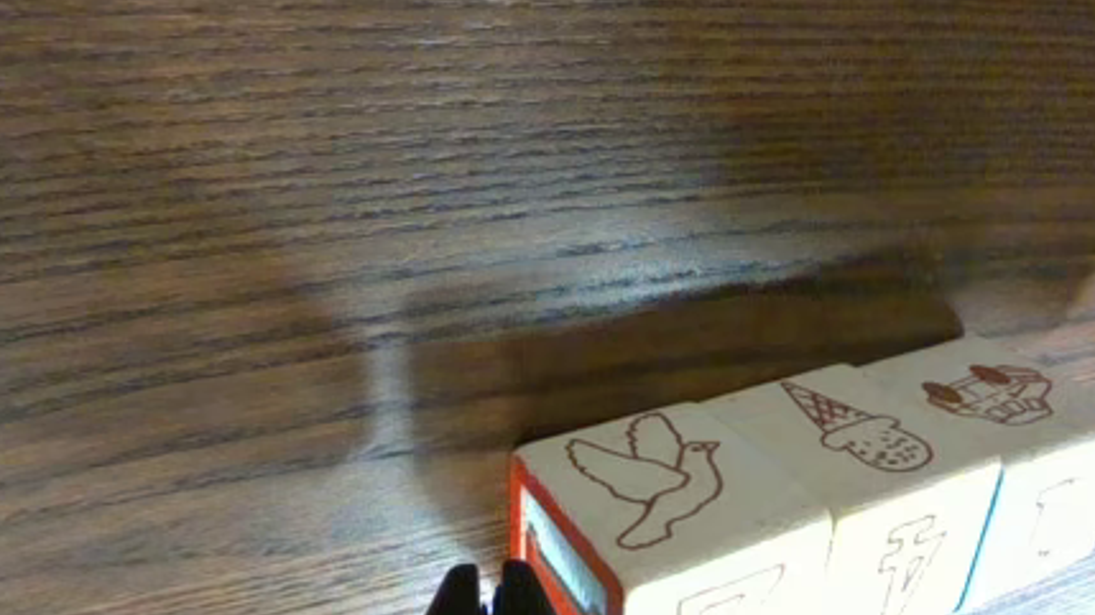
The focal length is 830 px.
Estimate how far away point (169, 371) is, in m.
0.09
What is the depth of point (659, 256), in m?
0.11
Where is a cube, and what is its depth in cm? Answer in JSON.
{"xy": [667, 529], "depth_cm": 9.9}
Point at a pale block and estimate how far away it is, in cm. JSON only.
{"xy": [1060, 435], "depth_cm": 11.8}
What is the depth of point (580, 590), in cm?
10.0
